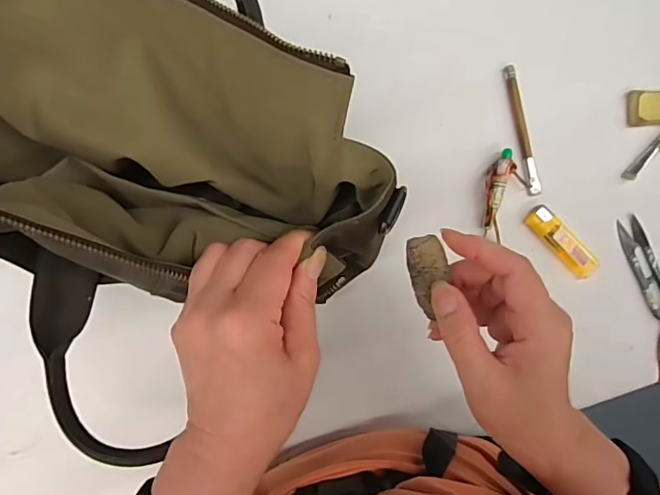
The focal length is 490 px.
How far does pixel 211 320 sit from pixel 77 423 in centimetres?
12.5

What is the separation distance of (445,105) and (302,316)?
265mm

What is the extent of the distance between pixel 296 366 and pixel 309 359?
0.011 meters

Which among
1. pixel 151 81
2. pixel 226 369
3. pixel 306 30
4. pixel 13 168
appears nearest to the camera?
pixel 226 369

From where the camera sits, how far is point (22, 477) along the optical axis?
415 millimetres

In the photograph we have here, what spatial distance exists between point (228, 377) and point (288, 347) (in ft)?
0.114

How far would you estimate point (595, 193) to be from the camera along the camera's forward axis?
45.1 centimetres

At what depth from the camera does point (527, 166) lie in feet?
1.419

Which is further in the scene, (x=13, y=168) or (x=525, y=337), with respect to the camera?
(x=13, y=168)

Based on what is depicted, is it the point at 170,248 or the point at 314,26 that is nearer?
the point at 170,248

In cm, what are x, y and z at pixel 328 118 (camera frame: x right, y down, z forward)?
(0.1, -6.3, 25.7)

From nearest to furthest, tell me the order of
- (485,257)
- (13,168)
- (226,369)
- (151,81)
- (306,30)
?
(226,369)
(485,257)
(151,81)
(13,168)
(306,30)

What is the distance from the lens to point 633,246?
0.438 metres

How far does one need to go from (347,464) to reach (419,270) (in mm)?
171

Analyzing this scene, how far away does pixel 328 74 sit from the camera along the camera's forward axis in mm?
241

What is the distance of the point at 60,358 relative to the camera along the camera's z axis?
0.296m

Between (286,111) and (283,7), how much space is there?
8.23 inches

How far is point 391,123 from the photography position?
43.8cm

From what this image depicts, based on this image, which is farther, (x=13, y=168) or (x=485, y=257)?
(x=13, y=168)

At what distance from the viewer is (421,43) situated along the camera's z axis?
0.439m

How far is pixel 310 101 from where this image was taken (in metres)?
0.255

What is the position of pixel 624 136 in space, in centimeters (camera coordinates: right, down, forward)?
(26.9, -9.8, 44.4)

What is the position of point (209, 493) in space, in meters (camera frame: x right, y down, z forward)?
(-0.059, 0.124, 0.231)
